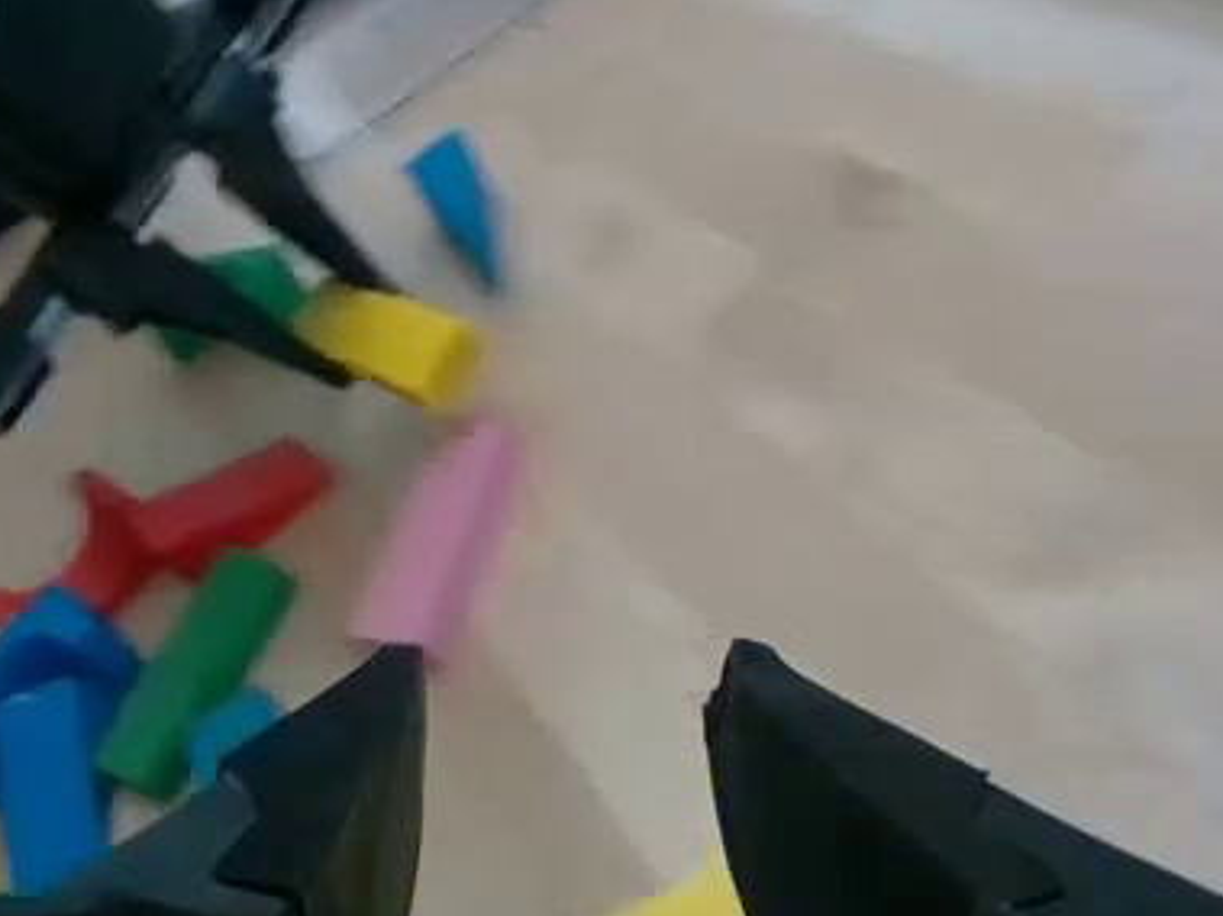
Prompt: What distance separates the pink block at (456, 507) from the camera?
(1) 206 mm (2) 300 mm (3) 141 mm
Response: (2)

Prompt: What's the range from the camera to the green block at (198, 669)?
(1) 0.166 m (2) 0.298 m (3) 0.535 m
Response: (2)

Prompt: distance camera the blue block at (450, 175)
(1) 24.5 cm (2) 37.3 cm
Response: (2)

